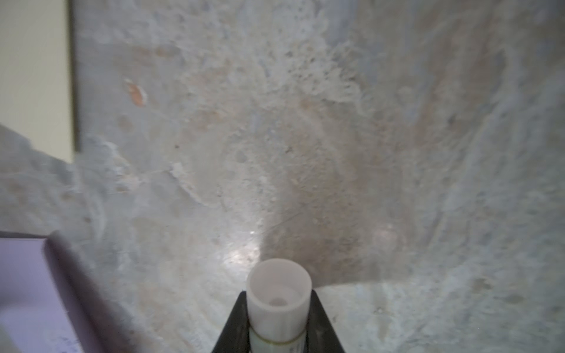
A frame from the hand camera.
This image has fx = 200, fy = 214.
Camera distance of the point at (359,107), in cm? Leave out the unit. 7.2
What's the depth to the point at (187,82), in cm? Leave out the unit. 8.2
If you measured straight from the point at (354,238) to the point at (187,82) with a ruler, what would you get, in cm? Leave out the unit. 9.5
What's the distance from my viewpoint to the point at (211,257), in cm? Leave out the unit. 11.2
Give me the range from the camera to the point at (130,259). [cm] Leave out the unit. 12.7
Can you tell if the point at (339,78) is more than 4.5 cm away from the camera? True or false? True.
